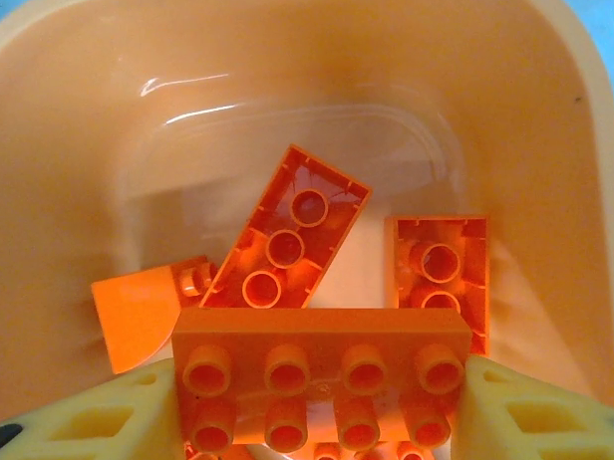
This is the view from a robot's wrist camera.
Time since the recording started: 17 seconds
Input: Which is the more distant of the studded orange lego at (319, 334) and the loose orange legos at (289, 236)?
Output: The loose orange legos
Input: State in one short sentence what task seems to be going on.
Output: A gripper is picking up or placing toy building bricks in a plastic bin.
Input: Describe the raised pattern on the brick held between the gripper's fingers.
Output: Rows of round, hollow studs
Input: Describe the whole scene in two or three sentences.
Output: Two yellow gripper fingers hold an orange studded toy brick over a light orange plastic container. More orange bricks lie loose inside the container, some showing their hollow undersides with round tubes. A bit of blue surface shows at the top corners.
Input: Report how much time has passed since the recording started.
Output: 17 seconds
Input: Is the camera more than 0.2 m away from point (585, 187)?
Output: Nope
